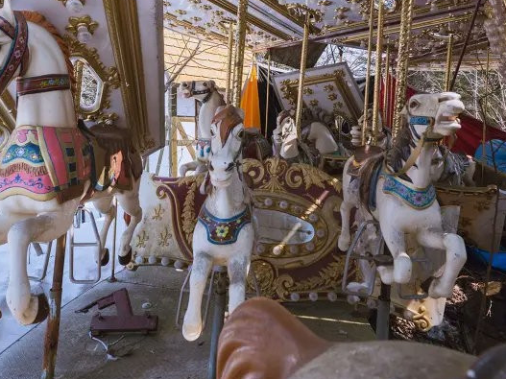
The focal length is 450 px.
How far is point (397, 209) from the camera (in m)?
1.83
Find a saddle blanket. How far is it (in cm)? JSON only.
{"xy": [43, 164], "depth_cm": 165.8}
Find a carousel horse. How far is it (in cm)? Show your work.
Location: (33, 155)
Opposite edges: (30, 11), (36, 322)
Size in pixels = √((36 − 30)² + (322 − 11)²) = 311 px
Real size ≈ 117.1 cm
Depth = focal length × real size / size in pixels = 450 × 117.1 / 311 = 169.4 cm
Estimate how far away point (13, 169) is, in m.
1.66
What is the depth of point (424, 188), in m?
1.79
